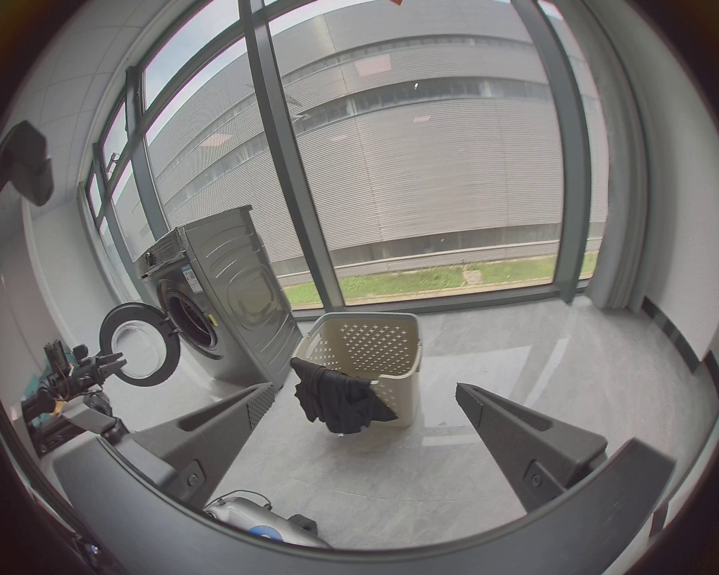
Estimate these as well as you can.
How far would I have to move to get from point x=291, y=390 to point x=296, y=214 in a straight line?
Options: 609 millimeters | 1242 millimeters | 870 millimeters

870 millimeters

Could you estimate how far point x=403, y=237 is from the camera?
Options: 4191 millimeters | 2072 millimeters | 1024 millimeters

1024 millimeters

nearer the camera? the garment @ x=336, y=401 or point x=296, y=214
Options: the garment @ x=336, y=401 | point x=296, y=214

the garment @ x=336, y=401

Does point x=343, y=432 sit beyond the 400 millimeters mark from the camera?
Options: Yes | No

Yes

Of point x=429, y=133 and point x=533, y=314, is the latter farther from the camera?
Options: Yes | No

Yes

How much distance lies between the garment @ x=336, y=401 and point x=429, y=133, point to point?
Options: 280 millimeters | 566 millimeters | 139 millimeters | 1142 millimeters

1142 millimeters

